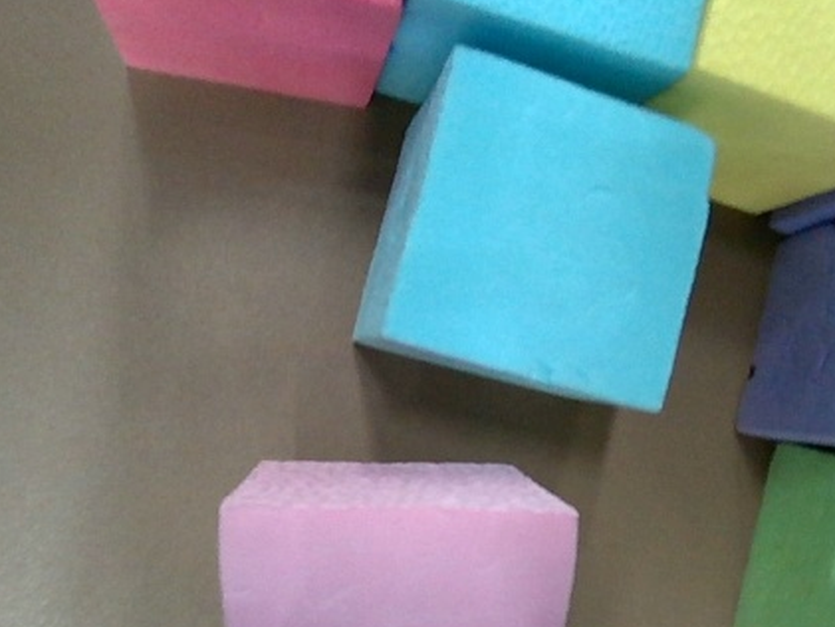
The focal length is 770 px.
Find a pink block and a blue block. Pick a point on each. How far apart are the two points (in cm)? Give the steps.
Pink block: pixel (399, 590), depth ≈ 12.6 cm
Blue block: pixel (540, 250), depth ≈ 15.1 cm
Gap across the image ≈ 6.6 cm
Depth gap = 15.1 − 12.6 = 2.5 cm
Distance = √(gap across the image² + depth gap²) = √(6.6² + 2.5²) = 7.1 cm
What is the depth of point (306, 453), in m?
0.204
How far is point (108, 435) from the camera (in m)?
0.193
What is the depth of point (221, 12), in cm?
15.4
